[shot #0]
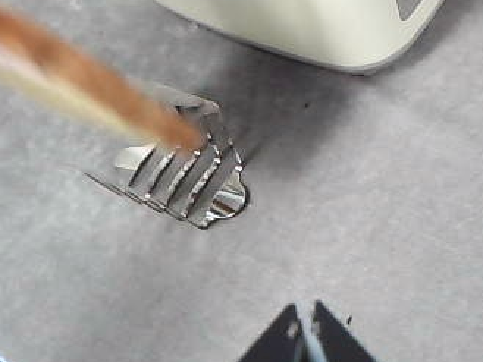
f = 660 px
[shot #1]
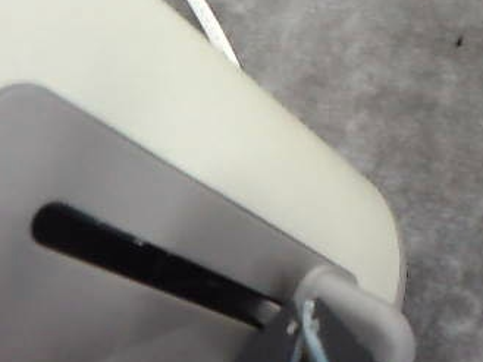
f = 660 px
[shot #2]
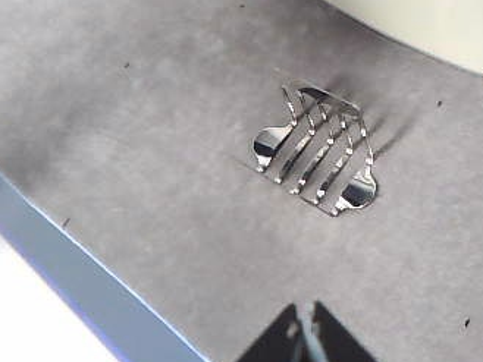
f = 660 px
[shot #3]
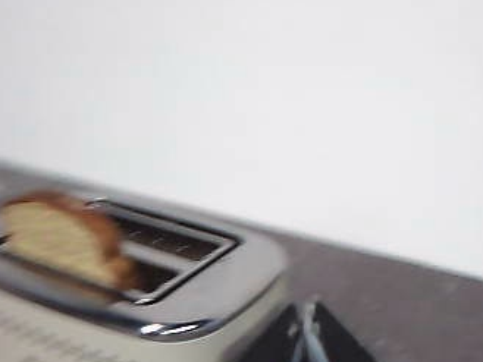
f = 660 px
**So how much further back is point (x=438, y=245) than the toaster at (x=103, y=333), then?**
39.6 cm.

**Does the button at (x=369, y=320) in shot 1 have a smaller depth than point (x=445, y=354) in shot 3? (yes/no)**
Yes.

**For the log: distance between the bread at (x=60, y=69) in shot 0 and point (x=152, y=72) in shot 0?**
27.6 cm.

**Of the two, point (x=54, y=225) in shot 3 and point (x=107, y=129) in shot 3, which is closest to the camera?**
Point (x=54, y=225) in shot 3.

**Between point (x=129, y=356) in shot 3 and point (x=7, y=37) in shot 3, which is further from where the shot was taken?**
Point (x=7, y=37) in shot 3.

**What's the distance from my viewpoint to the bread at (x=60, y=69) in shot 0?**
26.8 cm.

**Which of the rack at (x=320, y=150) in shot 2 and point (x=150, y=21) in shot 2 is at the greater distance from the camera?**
Point (x=150, y=21) in shot 2.

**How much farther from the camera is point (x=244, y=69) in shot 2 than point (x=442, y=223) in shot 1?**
36.0 cm.

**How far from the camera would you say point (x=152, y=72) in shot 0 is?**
54.1 cm.

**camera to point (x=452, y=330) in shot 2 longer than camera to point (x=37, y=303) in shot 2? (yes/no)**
No.

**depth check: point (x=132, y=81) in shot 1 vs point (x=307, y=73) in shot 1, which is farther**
Point (x=307, y=73) in shot 1.

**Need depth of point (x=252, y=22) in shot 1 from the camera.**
30.7 cm.

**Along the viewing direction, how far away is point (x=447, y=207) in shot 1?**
21.3 cm.

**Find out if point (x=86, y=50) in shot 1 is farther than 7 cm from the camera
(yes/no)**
Yes.

